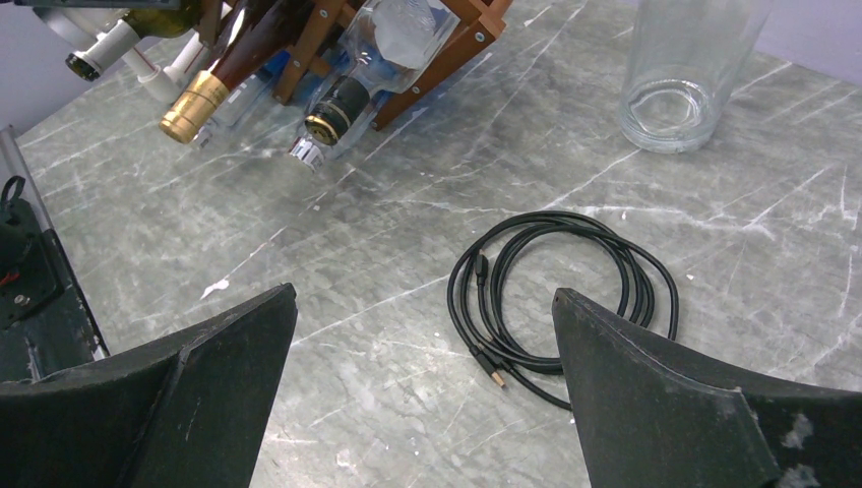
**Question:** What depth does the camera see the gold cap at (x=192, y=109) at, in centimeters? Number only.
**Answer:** 38.4

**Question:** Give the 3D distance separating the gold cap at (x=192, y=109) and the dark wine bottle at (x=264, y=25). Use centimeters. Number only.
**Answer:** 10.3

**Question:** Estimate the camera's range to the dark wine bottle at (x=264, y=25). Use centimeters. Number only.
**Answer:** 40.7

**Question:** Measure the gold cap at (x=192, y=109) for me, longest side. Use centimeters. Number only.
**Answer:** 6.6

